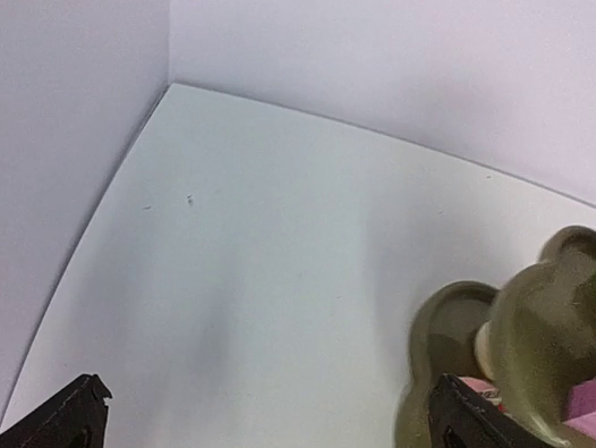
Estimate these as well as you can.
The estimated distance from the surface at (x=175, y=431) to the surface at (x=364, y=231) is 27.7 centimetres.
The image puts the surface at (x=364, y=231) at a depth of 42.1 centimetres.
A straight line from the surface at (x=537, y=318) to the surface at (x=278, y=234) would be 25.6 centimetres long.
